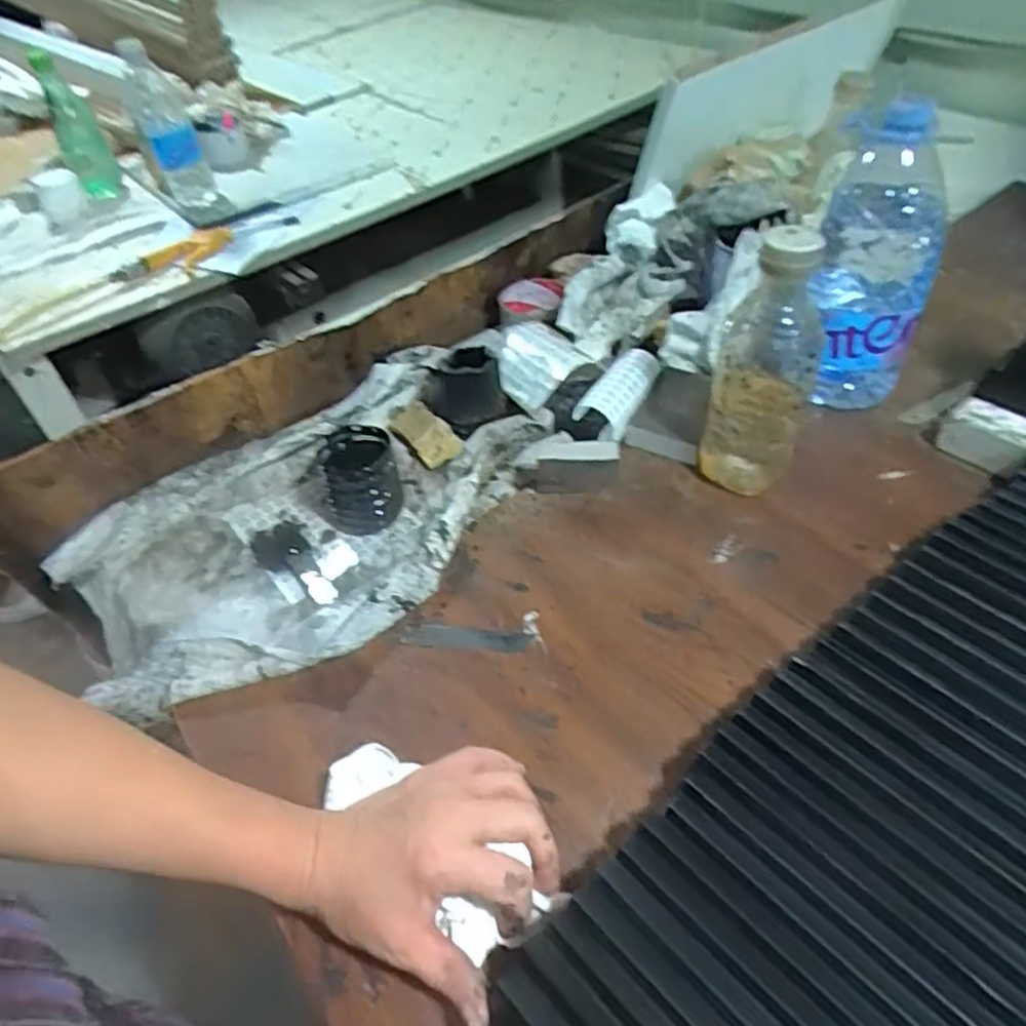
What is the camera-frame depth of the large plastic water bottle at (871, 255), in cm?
58.5
